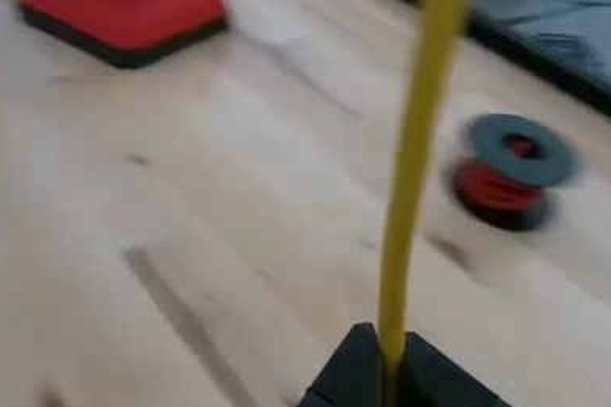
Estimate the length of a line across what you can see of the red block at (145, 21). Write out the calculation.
Physical span ≈ 13.5 cm
Opposite edges: (26, 21), (225, 21)
Span in pixels = 225 - 26 = 199 px
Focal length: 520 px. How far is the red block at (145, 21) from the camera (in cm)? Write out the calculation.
Depth = focal length × physical span / span in pixels = 520 × 13.5 / 199 = 35.3 cm
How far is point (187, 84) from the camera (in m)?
0.33
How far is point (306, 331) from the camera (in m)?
0.22
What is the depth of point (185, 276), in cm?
22.9
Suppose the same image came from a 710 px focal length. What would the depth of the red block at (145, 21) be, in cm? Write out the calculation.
Depth = focal length × physical span / span in pixels = 710 × 13.5 / 199 = 48.2 cm
